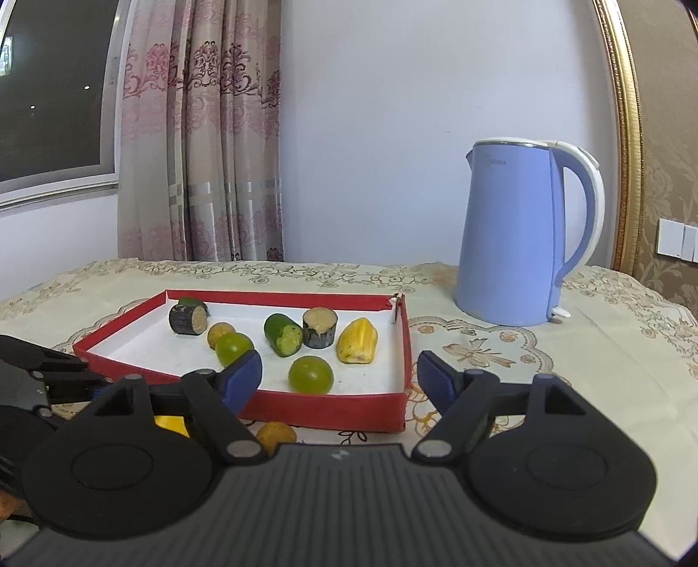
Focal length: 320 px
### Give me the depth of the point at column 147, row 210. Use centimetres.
Its depth is about 86.2 centimetres.

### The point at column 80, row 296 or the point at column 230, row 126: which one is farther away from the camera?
The point at column 230, row 126 is more distant.

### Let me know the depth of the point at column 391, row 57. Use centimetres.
The camera is 95.5 centimetres from the point at column 391, row 57.

